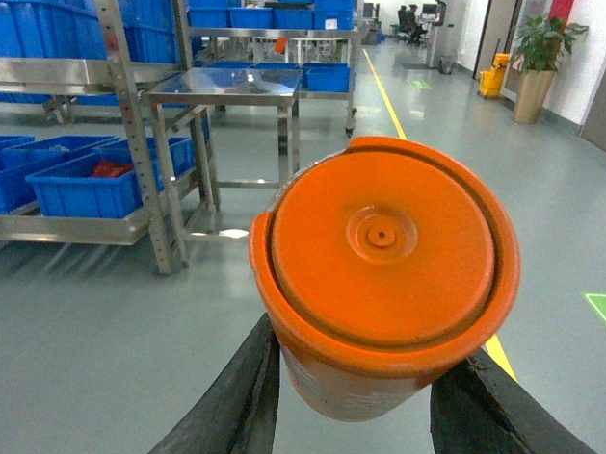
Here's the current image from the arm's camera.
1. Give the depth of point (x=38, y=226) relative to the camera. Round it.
147 cm.
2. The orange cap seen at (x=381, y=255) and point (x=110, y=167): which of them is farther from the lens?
Point (x=110, y=167).
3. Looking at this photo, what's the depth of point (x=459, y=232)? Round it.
7 cm.
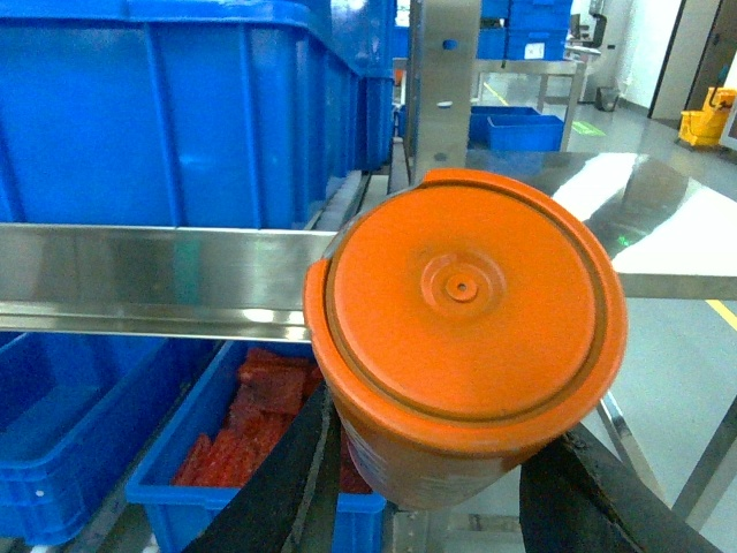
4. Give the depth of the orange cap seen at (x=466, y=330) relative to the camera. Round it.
6 cm.
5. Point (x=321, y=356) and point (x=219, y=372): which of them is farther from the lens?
Point (x=219, y=372).
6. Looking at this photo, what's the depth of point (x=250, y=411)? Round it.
87 cm.
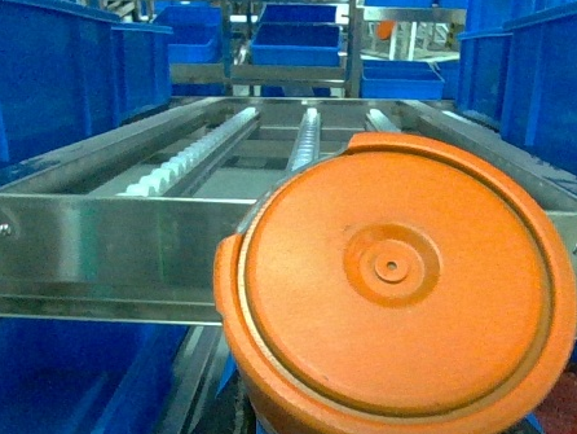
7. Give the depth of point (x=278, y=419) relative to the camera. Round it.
6 cm.
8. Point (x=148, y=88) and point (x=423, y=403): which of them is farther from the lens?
Point (x=148, y=88).
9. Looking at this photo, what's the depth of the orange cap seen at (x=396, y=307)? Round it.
6 cm.
